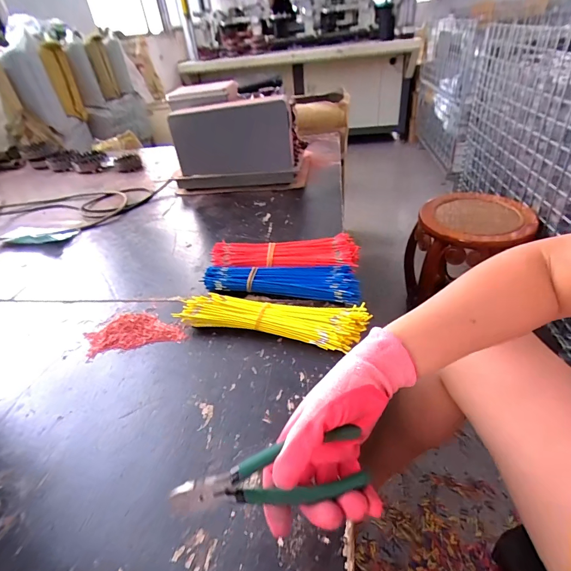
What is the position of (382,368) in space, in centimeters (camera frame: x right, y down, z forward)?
(8.0, 6.8, 28.9)

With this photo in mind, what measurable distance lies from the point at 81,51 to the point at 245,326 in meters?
2.27

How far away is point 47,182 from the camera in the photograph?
1126mm

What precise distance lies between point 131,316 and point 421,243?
83.7 cm

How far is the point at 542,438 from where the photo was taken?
0.39 meters

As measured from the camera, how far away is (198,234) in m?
0.76

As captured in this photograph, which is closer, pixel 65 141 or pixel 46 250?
pixel 46 250

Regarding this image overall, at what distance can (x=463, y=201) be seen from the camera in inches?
43.54

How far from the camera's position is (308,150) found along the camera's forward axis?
1.10 m

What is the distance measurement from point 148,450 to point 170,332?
0.583ft

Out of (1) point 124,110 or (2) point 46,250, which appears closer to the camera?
(2) point 46,250

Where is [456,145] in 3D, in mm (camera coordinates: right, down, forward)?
(852, -698, 1749)

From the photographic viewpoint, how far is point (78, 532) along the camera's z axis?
326 mm

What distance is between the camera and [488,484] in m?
0.81

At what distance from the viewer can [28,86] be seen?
159.8 cm

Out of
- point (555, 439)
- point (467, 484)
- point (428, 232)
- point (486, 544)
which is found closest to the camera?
point (555, 439)

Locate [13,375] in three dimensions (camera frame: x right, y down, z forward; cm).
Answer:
(-38.0, 12.5, 49.1)

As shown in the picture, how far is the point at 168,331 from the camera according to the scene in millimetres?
520

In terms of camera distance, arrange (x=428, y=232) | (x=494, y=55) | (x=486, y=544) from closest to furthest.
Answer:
(x=486, y=544) < (x=428, y=232) < (x=494, y=55)

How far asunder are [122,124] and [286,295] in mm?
2153

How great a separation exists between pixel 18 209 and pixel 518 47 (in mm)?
1556

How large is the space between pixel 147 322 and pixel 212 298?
0.11 meters

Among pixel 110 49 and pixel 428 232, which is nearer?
pixel 428 232
